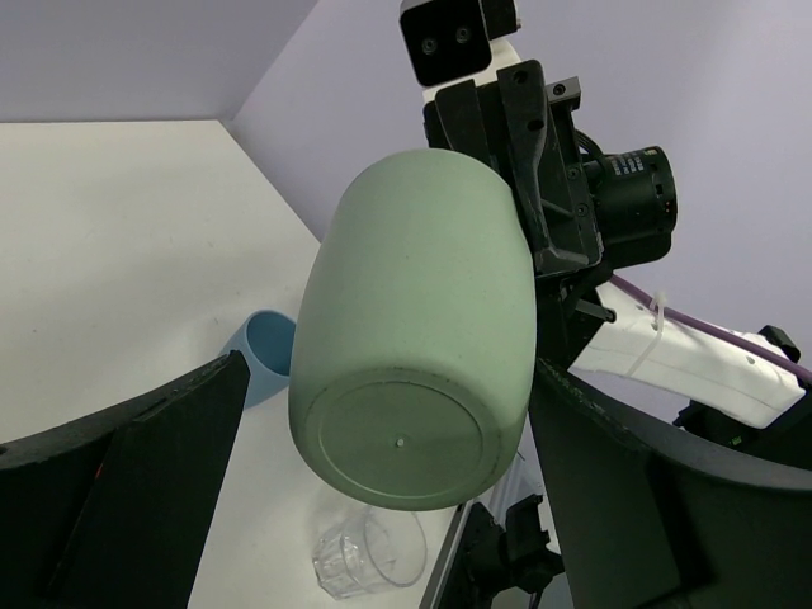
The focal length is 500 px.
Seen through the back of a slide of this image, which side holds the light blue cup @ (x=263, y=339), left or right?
Right.
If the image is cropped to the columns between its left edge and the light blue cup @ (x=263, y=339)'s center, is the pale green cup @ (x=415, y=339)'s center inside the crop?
No.
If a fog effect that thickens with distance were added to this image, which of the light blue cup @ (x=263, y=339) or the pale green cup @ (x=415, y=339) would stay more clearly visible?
The pale green cup.
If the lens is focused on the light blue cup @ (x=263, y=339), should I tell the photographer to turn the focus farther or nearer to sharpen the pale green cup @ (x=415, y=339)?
Nearer.
